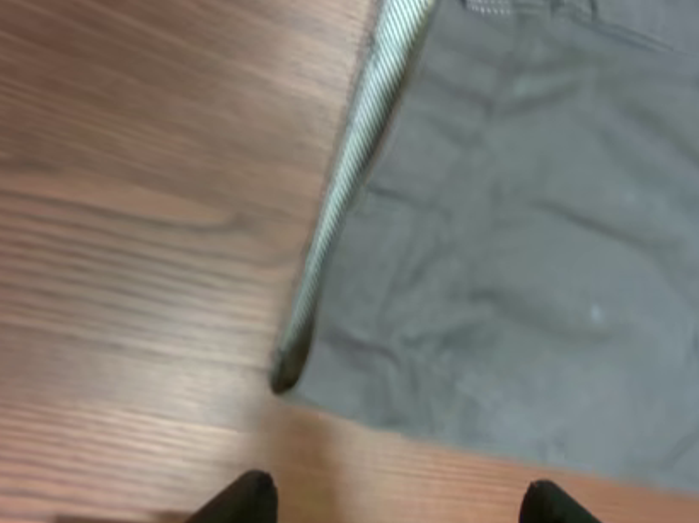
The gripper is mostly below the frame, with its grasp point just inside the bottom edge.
What is the projected distance from the fingertips to the grey cloth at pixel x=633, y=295 along the approach direction? Answer: 227 millimetres from the fingertips.
how much to nudge the hand left or right for the grey cloth Answer: That's 137 millimetres to the right.
